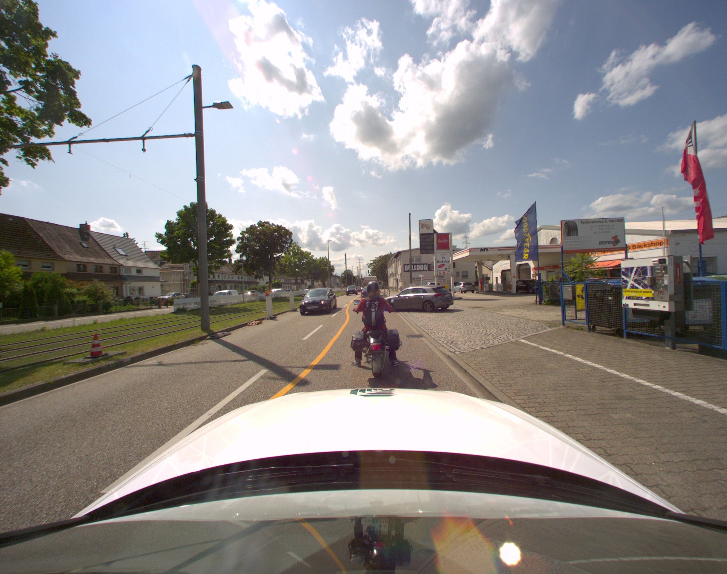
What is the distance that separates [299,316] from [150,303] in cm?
3175

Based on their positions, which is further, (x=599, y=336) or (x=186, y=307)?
(x=186, y=307)

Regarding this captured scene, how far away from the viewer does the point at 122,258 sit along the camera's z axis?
126 ft

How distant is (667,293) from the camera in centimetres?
508

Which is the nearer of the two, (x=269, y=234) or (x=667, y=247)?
(x=667, y=247)

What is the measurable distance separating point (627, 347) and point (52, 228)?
2005 inches

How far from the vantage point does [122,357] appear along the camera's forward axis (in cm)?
636

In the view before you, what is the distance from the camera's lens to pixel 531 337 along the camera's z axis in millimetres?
6940

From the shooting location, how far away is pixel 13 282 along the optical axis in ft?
70.0

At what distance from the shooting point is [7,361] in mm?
6871

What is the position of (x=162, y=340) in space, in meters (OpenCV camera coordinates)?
(-6.48, 1.70, 8.55)

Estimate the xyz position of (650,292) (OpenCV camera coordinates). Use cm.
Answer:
(557, 14, 537)

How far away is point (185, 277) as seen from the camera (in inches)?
1930

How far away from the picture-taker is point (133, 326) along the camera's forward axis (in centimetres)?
1377

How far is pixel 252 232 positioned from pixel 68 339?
32.6 meters

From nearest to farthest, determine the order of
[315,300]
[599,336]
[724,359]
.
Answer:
[724,359] < [599,336] < [315,300]

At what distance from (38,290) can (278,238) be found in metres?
23.4

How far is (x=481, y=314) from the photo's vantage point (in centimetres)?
1202

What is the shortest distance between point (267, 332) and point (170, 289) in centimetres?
4973

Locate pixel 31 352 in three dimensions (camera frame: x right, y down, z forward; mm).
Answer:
(-9875, 1942, 7961)

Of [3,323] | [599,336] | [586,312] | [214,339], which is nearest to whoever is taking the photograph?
[599,336]

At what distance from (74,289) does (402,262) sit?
41379 millimetres

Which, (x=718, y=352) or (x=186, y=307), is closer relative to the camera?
(x=718, y=352)
